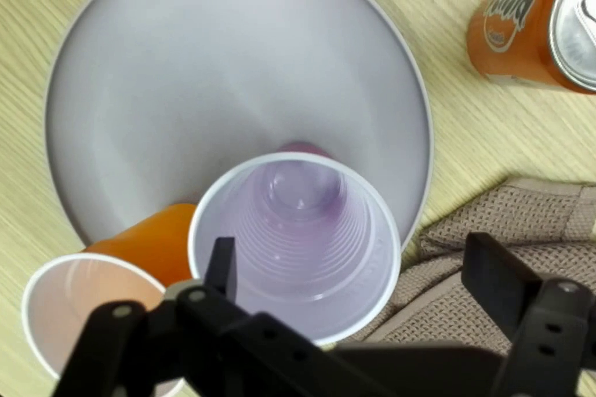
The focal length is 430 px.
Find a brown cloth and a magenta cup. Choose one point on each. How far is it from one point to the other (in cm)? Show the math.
Brown cloth: at (540, 214), depth ≈ 27.3 cm
Magenta cup: at (301, 277), depth ≈ 23.6 cm
Offset across the image ≈ 15.9 cm
Depth offset = 27.3 - 23.6 = 3.7 cm
Total distance = sqrt(offset across the image^2 + depth offset^2) = sqrt(15.9^2 + 3.7^2) = 16.3 cm
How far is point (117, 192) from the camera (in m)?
0.312
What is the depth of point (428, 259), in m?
0.292
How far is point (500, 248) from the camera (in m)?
0.139
